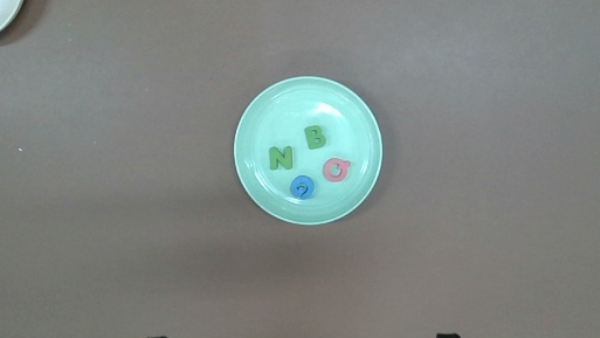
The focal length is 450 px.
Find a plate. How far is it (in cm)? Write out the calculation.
Location: (308, 144)
Edges: (234, 150), (381, 150)
Size in pixels = 381 − 234 = 147 px
Actual size ≈ 19.7 cm
Depth = focal length × actual size / size in pixels = 450 × 19.7 / 147 = 60.3 cm
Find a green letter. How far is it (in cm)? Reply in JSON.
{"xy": [278, 158], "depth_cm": 62.7}
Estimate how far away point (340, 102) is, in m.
0.611
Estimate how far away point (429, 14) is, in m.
0.594
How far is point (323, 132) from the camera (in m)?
0.621
